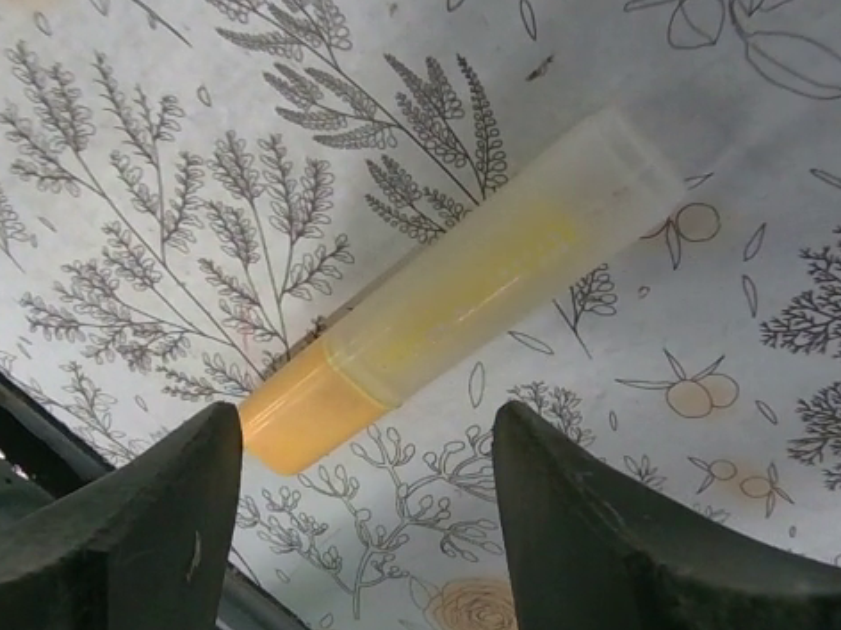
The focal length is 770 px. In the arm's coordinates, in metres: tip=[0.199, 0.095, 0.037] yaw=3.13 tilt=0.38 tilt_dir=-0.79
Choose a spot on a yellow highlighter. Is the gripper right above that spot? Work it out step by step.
Yellow highlighter: pixel (462, 315)
Going straight down, the gripper lands at: (390, 356)
Gap right in the image ≈ 0.014 m
Gap up in the image ≈ 0.012 m
Image right, in the arm's axes = (cos(yaw), sin(yaw)) = (cos(3.13), sin(3.13)) = (-1.000, 0.012)
Image up, in the arm's axes = (-sin(yaw), cos(yaw)) = (-0.012, -1.000)
Move = gap right × image right + gap up × image up = 0.014 × (-1.000, 0.012) + 0.012 × (-0.012, -1.000) = (-0.014, -0.012) m
Target = tip + move = (0.199, 0.095) + (-0.014, -0.012) = (0.185, 0.083) m
Length of the move = √((-0.014)² + (-0.012)²) = 0.018 m
Lined up (within 0.02 m)? 0.018 < 0.02, so yes
